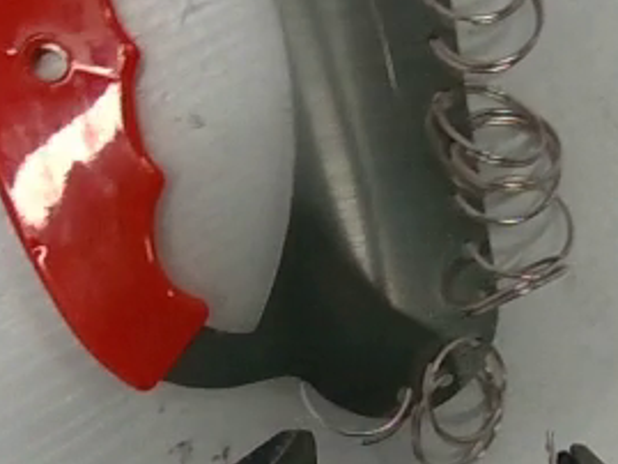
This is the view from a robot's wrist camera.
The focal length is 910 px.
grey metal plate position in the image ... (334, 207)
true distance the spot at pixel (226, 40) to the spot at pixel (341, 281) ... 2 in
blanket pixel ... No blanket in this image
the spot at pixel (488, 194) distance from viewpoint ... 7 in
